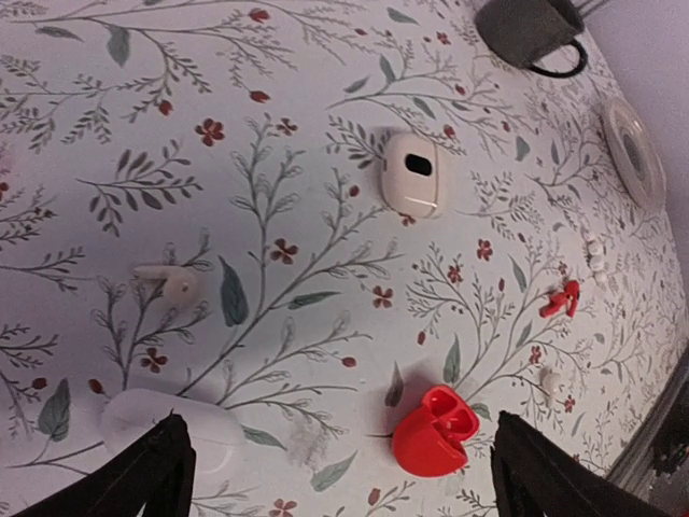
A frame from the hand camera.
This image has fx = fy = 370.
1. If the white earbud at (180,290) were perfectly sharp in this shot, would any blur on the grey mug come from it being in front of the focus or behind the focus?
Behind the focus
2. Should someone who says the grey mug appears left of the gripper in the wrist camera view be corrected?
Yes
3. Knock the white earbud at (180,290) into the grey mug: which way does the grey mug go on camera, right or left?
Right
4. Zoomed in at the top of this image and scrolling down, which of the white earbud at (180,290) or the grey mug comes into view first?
The grey mug
